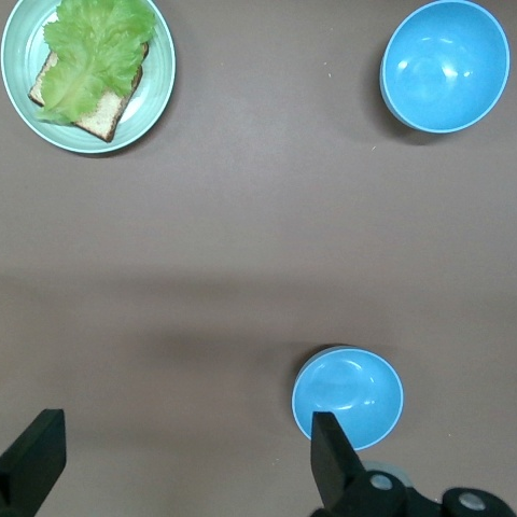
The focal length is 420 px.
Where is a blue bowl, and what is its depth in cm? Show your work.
Position in the image: (446, 58)
Opposite edges: (390, 39), (501, 94)
Size in pixels = √((501 - 390)² + (94 - 39)²) = 124 px
Actual size ≈ 13.3 cm
Distance from the camera = focal length · actual size / size in pixels = 420 · 13.3 / 124 = 45.0 cm
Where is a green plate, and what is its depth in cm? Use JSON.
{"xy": [25, 51], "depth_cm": 48.8}
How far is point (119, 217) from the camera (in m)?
0.527
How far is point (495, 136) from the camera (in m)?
0.503
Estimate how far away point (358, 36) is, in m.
0.488
